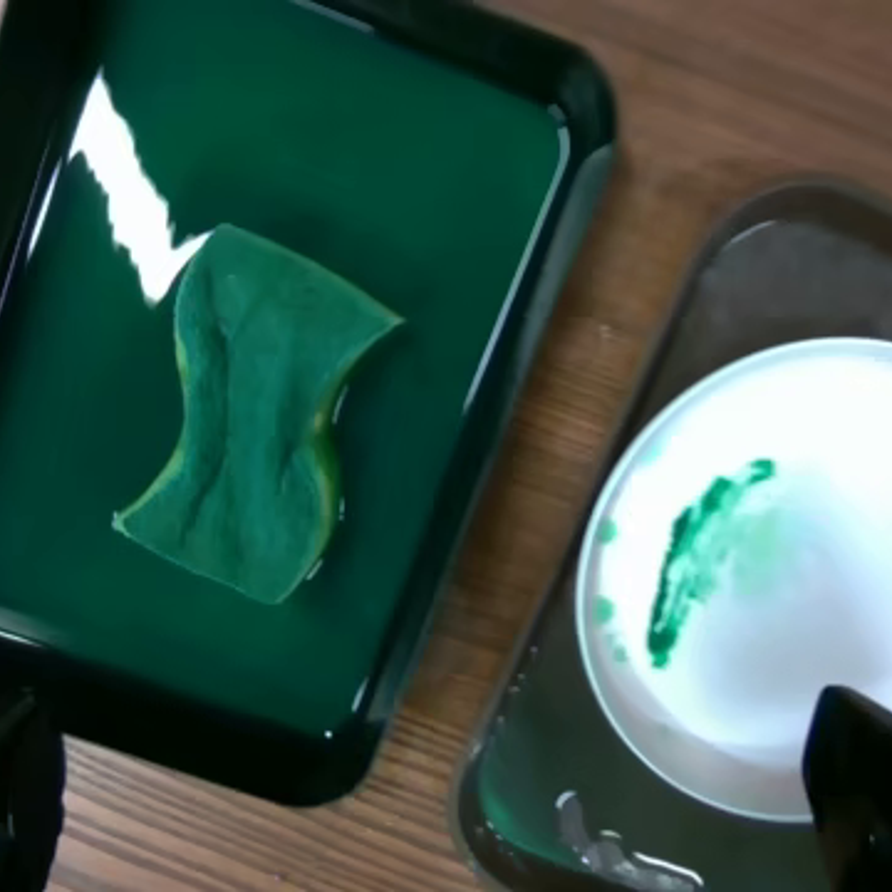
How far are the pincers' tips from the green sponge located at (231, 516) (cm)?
Around 19 cm, I'd say.
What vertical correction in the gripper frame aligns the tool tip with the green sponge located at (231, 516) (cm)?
Move the gripper 7 cm down.
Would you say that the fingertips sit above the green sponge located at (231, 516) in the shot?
No.
